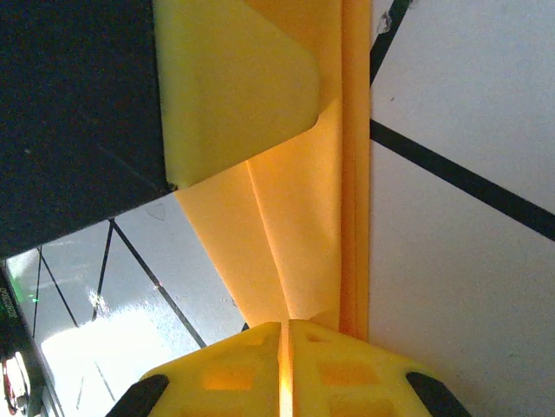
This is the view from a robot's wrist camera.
Question: Estimate the distance from the camera to the spot at pixel column 294, row 66.
Answer: 6.9 cm

Question: depth check: the spot at pixel column 267, row 114 beyond the spot at pixel column 281, row 303? Reply YES or NO.
Answer: NO

Question: Please tell me whether the spot at pixel column 311, row 382 or the spot at pixel column 284, row 303 is farther from the camera.
Answer: The spot at pixel column 284, row 303

Question: which one is more distant the spot at pixel column 205, row 341 or the spot at pixel column 107, row 340
Answer: The spot at pixel column 107, row 340

